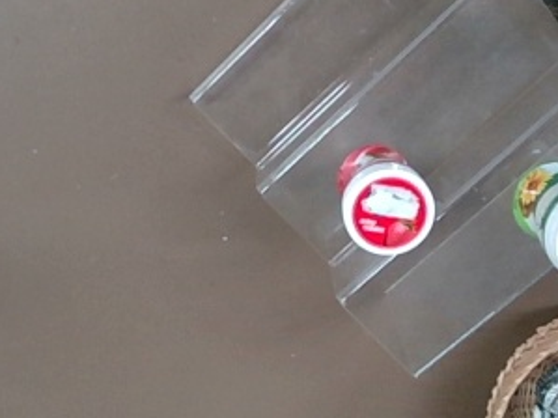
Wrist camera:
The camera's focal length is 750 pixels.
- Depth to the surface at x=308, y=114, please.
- 58.3 centimetres.
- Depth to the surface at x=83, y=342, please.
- 65.4 centimetres.
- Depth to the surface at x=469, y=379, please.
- 66.2 centimetres.
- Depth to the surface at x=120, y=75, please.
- 58.3 centimetres.
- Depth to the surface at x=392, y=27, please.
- 56.6 centimetres.
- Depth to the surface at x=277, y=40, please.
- 56.9 centimetres.
